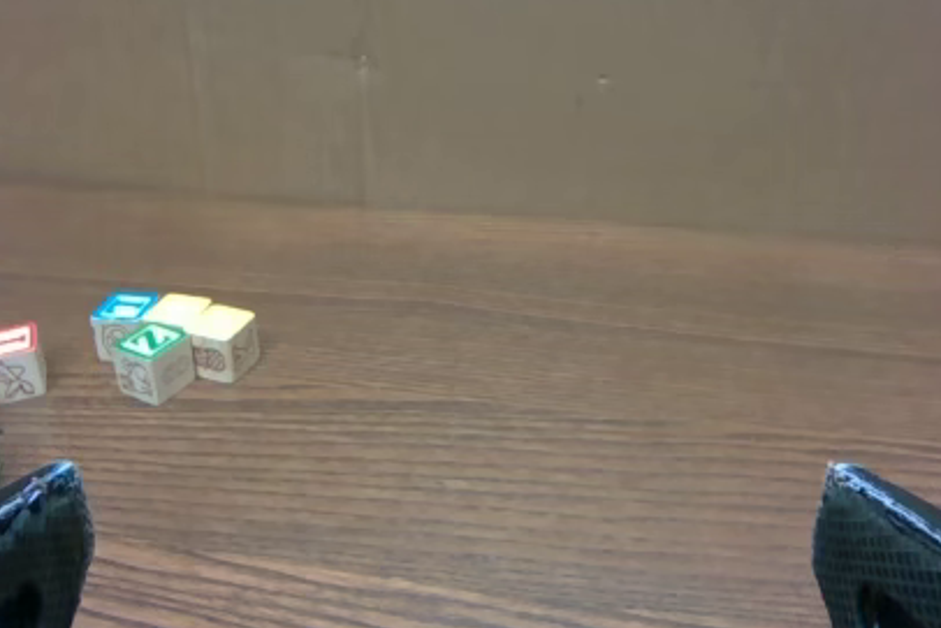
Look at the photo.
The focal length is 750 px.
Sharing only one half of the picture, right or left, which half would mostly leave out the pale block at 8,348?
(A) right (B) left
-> A
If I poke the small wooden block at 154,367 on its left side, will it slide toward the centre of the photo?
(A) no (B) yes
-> B
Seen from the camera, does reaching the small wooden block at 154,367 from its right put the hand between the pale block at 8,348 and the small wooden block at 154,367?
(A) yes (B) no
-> B
